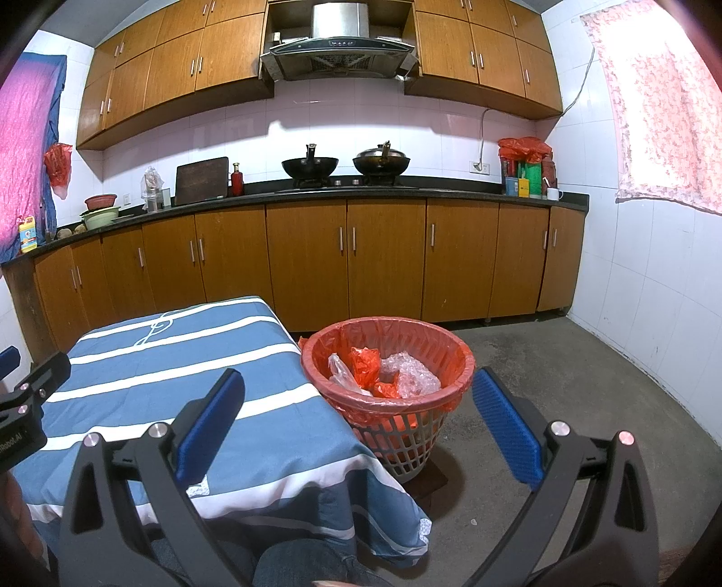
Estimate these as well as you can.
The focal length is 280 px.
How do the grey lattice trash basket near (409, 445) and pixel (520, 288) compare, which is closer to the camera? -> The grey lattice trash basket near (409, 445).
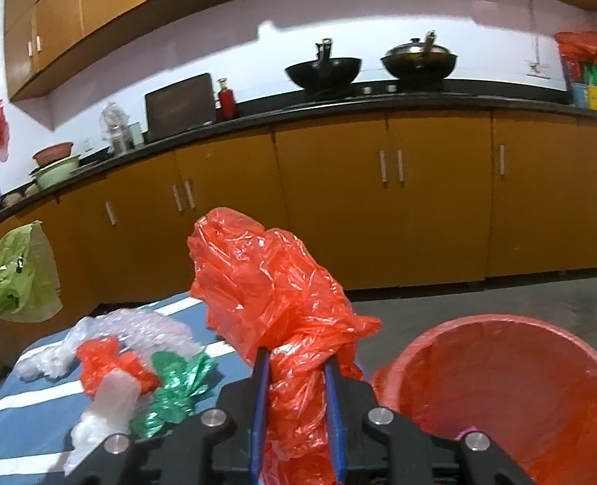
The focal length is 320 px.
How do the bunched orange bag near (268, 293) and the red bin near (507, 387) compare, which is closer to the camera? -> The bunched orange bag.
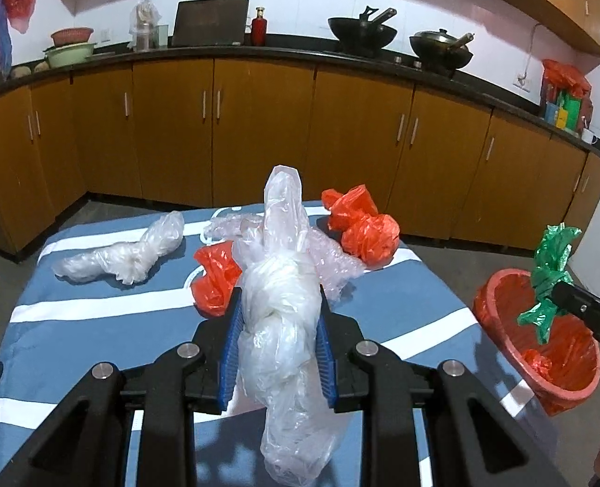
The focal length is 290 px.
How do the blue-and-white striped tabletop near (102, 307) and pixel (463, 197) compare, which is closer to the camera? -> The blue-and-white striped tabletop near (102, 307).
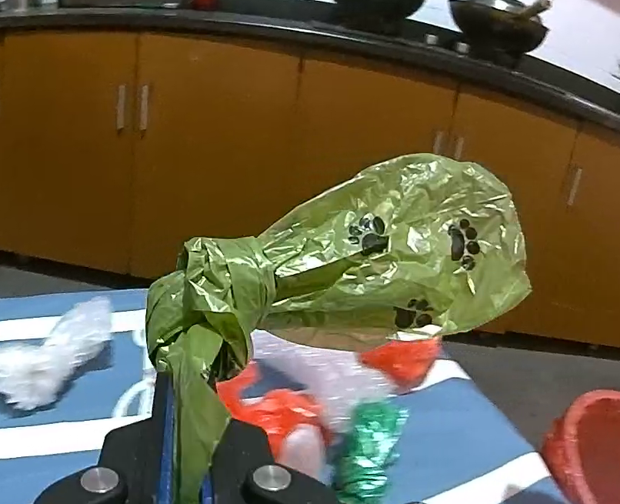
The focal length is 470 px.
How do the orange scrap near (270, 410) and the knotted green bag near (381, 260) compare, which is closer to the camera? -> The knotted green bag.
